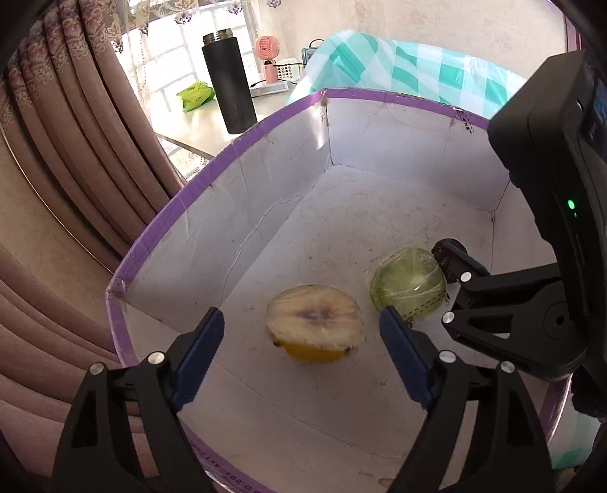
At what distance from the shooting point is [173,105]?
844 mm

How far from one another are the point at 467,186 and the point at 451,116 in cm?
9.0

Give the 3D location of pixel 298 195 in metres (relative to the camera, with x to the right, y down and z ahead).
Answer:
(-0.005, -0.067, 0.284)

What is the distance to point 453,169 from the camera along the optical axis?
23.1 centimetres

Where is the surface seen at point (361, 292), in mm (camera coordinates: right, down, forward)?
(55, 40, 211)

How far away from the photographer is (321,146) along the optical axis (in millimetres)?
285

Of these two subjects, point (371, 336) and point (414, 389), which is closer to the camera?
point (414, 389)

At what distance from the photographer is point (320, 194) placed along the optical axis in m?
0.294

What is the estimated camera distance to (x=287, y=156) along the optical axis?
0.241 m

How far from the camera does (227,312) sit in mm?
220

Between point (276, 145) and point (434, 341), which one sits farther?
point (276, 145)

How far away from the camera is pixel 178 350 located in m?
0.075

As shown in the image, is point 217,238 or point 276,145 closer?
point 217,238

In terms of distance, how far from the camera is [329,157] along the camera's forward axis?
0.311m

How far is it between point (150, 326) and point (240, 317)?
0.094 m

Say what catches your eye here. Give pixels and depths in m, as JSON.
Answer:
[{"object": "green wrapped fruit", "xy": [408, 283], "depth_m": 0.171}, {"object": "green packet", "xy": [195, 97], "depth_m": 0.625}, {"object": "black bottle", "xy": [228, 83], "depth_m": 0.326}, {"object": "pink fan", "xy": [269, 53], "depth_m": 0.535}]

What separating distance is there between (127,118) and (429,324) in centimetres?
73.0

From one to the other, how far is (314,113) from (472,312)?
0.831ft
